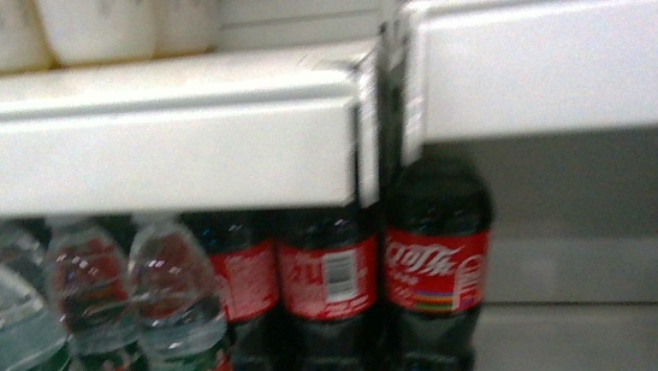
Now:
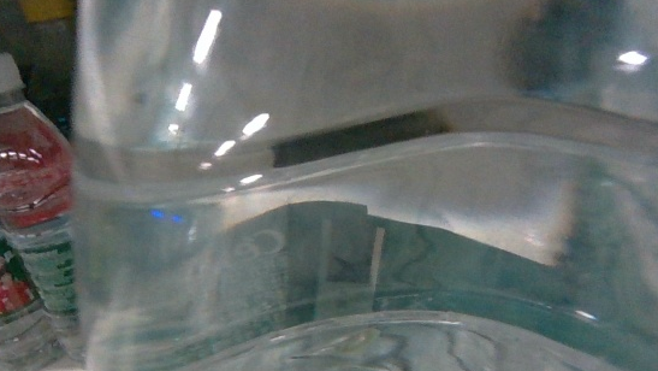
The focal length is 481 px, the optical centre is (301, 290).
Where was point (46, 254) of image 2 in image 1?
[173, 364]
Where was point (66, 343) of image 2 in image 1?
out of view
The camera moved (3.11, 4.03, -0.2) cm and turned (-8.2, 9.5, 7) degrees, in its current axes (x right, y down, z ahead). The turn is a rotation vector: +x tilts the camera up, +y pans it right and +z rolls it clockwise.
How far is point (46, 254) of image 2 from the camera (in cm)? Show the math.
Same point in image 1: (173, 364)
Lens distortion: small
Corrected for the turn = (173, 364) rotated by (8.2, -9.5, -7) degrees = (92, 318)
Shift in y = 318 - 254 = 64 px
Pixels from centre = 318 - 290 = 28 px
Depth = (focal length * move down - pixels from centre * move ahead) / shift = (481 * 4.03 - 28 * (-0.2)) / 64 = (1938.43 - (-5.6)) / 64 = 1944.03 / 64 = 30.4 cm
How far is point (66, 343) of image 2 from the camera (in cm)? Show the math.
Same point in image 1: out of view, so can't triangulate
Depth by eye: about 35.7 cm
